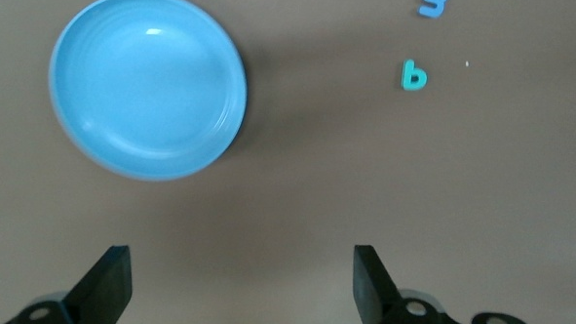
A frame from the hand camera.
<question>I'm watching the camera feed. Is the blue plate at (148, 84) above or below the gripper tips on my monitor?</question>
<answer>above</answer>
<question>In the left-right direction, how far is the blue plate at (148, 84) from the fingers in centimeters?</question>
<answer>11.6 cm to the left</answer>
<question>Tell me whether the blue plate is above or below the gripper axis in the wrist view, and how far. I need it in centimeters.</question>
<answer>6.9 cm up</answer>
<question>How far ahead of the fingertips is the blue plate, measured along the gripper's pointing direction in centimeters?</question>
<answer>24.3 cm</answer>
